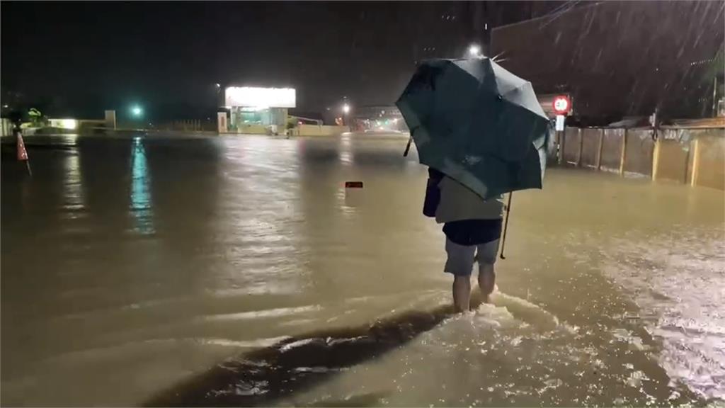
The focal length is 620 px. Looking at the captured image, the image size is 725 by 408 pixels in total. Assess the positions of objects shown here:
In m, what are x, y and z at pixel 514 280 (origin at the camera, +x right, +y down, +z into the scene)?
(1.48, 0.74, 5.98)

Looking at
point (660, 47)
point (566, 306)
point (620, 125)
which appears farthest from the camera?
point (660, 47)

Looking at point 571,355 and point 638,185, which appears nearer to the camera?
point 571,355

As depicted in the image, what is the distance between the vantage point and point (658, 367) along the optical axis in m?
3.97

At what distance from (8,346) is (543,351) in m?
3.61

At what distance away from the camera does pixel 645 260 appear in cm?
685

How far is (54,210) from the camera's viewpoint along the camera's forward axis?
30.7 feet

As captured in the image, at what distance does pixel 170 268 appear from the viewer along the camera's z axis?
6.18m

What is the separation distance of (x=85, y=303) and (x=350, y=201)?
623cm

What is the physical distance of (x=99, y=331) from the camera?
4.47m

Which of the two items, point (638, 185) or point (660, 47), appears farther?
point (660, 47)

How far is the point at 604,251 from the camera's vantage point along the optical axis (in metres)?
7.30

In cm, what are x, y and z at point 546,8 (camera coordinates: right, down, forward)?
(1032, -1091, 3444)

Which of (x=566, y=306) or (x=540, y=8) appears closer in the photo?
(x=566, y=306)

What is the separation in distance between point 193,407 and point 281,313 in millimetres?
1575

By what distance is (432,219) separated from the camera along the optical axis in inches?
369

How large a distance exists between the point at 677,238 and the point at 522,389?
217 inches

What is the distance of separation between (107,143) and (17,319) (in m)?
28.0

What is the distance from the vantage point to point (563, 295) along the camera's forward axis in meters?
5.49

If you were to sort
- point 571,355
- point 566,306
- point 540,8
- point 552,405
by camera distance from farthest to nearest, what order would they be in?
point 540,8
point 566,306
point 571,355
point 552,405

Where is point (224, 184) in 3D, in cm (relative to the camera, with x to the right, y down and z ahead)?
(-293, -41, 1308)

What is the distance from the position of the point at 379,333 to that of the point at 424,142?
142cm

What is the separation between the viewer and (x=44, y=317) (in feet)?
15.5
